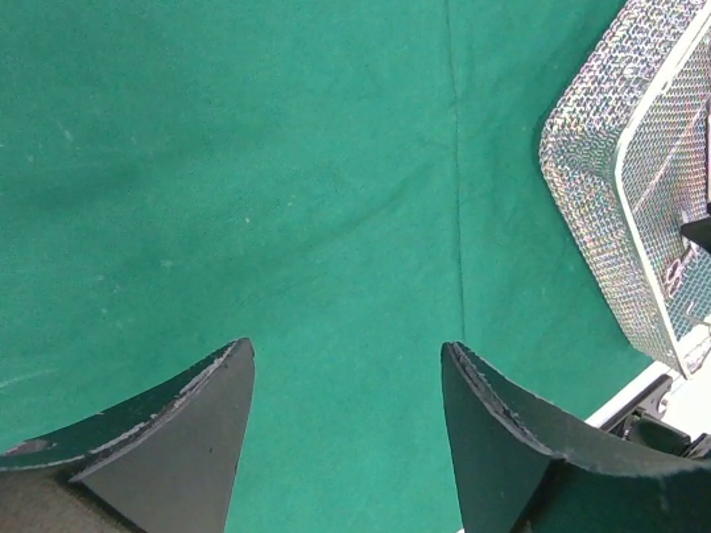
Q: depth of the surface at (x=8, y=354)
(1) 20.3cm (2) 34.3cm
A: 1
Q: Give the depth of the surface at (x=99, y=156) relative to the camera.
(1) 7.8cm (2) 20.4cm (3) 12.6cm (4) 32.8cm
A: 2
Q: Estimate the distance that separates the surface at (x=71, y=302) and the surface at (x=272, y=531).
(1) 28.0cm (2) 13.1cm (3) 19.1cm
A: 3
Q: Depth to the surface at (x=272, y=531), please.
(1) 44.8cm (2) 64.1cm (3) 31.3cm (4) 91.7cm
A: 3
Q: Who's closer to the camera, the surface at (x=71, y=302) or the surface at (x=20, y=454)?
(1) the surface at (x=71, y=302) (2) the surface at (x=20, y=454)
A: 2
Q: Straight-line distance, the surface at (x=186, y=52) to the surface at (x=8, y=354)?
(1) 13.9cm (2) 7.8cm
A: 1
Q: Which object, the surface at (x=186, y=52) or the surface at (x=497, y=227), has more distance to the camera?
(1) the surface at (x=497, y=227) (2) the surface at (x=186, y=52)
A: 1
